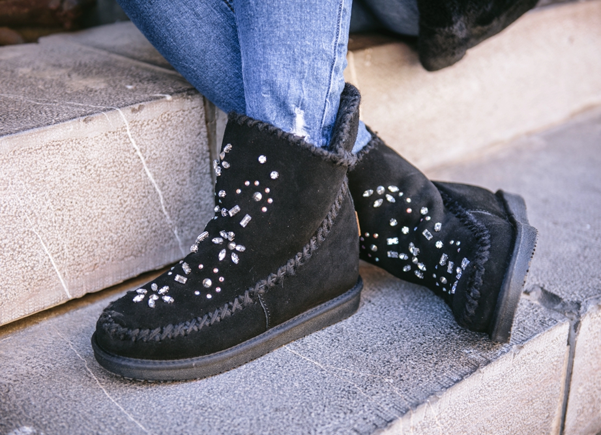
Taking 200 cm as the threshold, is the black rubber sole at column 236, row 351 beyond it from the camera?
no
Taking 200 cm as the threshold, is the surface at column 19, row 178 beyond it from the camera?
no
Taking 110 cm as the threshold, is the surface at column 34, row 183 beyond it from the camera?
no
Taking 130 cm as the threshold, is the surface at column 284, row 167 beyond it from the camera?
no
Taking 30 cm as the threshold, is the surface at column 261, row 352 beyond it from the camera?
yes
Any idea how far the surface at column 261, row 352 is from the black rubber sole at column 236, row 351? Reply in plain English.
The direct distance between the surface at column 261, row 352 and the black rubber sole at column 236, row 351 works out to 3.1 cm.
